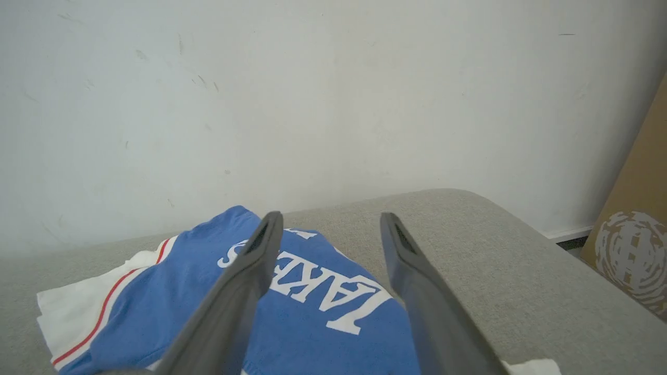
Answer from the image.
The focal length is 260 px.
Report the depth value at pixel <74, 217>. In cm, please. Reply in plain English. Pixel <74, 217> appears at a camera distance of 49.2cm.
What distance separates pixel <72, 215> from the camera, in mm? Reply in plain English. Pixel <72, 215> is at a depth of 489mm.
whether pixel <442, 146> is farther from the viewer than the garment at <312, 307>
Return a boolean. True
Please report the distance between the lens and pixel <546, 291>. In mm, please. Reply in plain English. The z-distance from the camera to pixel <546, 291> is 240mm.
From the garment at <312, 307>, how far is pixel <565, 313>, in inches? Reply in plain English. The vector from the garment at <312, 307> to pixel <565, 313> has a length of 8.8in.
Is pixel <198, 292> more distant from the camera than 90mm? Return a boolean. True
